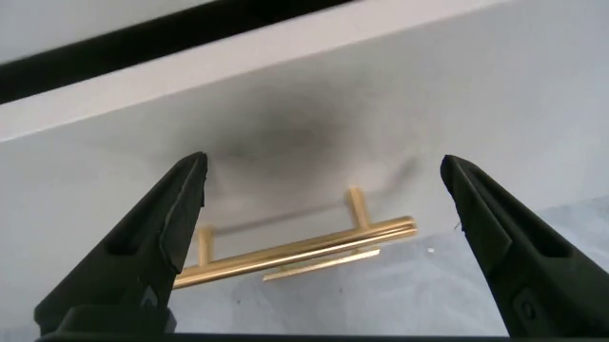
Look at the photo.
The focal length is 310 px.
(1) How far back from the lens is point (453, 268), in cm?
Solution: about 57.4 cm
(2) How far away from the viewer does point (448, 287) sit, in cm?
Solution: about 56.2 cm
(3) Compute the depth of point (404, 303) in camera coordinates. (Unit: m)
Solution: about 0.564 m
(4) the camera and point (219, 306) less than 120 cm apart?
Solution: yes
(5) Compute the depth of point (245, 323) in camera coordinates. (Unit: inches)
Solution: about 23.8 in
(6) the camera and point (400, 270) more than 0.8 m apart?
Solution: no
